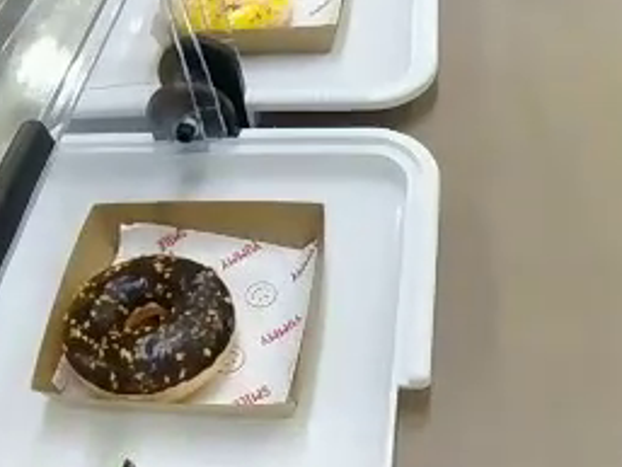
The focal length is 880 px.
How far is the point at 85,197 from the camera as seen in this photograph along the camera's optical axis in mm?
547

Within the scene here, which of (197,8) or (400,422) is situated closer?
(400,422)

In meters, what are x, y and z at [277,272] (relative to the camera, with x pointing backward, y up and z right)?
(-0.499, -0.022, -0.019)

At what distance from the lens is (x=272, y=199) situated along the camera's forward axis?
52.6cm

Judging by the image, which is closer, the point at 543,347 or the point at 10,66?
the point at 10,66

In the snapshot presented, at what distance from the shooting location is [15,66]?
1.199ft

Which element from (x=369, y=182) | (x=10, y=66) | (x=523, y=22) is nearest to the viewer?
(x=10, y=66)

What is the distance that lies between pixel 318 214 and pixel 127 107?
0.180 meters

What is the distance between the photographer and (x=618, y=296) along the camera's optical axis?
0.470m

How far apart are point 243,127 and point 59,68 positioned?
0.218 m

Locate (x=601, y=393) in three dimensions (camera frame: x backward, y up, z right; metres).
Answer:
(-0.432, -0.083, 0.150)

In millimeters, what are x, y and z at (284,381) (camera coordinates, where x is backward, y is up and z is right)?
(-455, -77, -14)

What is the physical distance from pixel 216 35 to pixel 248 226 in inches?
7.22

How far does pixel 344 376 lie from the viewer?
1.481 feet

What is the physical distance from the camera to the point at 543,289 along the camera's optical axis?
47.9 centimetres

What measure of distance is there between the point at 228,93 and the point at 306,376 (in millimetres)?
197

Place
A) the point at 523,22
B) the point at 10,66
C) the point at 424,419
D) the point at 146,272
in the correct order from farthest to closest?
1. the point at 523,22
2. the point at 146,272
3. the point at 424,419
4. the point at 10,66

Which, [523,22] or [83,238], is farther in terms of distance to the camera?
[523,22]

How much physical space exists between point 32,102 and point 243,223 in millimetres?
185

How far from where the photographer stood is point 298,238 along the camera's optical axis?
50.5cm

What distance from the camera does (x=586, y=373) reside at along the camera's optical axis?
0.441m

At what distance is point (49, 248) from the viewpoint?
20.82 inches

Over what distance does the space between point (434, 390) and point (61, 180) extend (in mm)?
279
